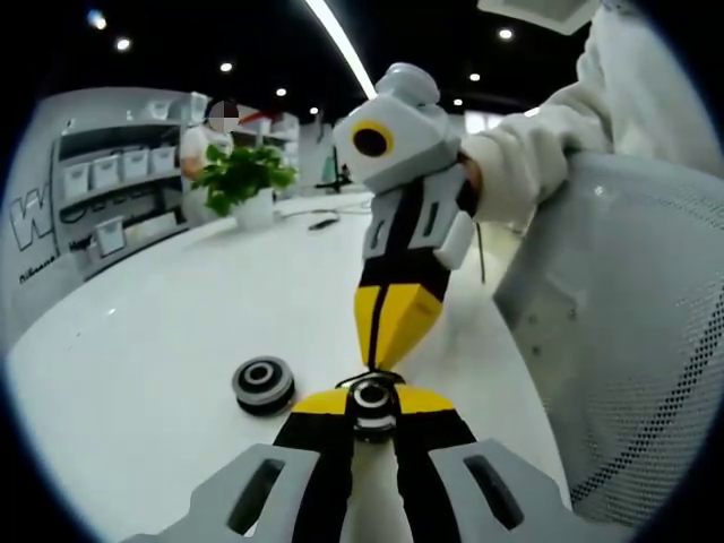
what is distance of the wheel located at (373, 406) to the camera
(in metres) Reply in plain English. I'd say 0.114 m.
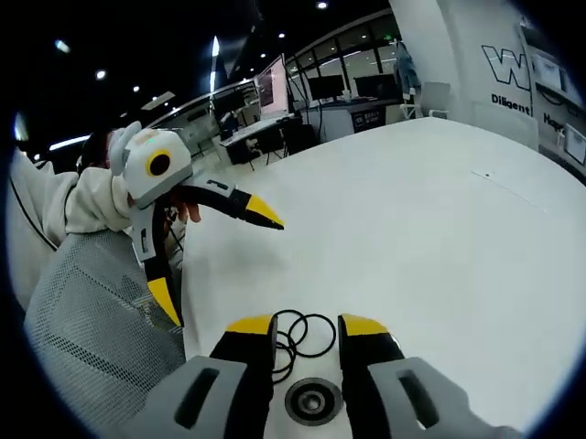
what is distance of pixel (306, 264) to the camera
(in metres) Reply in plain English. I'd say 0.225 m.
